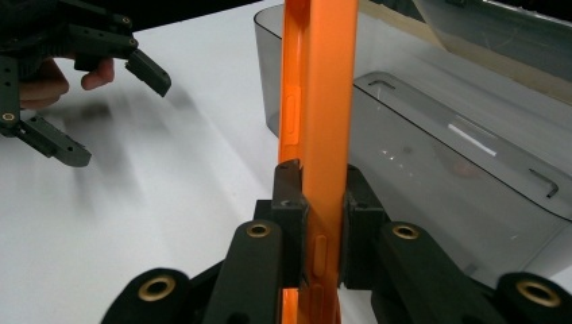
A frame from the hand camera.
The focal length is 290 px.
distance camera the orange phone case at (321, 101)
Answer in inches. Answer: 2.9 inches
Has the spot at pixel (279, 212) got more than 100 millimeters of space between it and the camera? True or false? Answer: False
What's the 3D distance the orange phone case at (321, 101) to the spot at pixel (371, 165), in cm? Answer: 10.6 centimeters
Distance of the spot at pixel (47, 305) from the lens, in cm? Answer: 17.6 centimeters
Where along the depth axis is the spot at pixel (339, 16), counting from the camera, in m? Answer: 0.071 meters
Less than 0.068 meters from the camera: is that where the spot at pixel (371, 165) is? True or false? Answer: False
